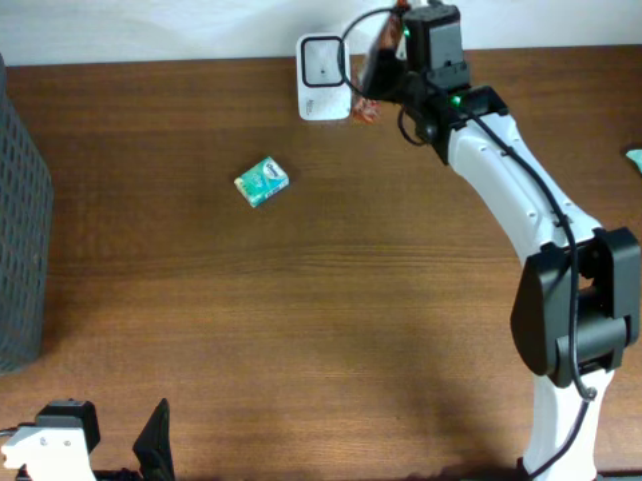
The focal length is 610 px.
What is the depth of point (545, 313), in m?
0.498
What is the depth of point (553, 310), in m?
0.499
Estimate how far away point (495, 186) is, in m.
0.572
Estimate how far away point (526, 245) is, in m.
0.533
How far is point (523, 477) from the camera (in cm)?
71.4
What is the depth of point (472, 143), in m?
0.600
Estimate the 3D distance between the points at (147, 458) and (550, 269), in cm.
38.3
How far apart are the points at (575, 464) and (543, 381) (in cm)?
13.2
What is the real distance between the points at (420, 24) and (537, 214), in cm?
25.2
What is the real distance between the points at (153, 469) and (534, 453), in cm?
40.6
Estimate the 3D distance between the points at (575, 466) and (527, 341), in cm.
18.8
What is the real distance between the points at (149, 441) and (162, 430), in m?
0.056
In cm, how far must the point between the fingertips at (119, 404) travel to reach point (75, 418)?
4.8
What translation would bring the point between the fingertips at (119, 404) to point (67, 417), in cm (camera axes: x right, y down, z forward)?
-4.8, 1.0, -1.1
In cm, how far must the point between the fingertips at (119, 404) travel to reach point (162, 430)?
5.8
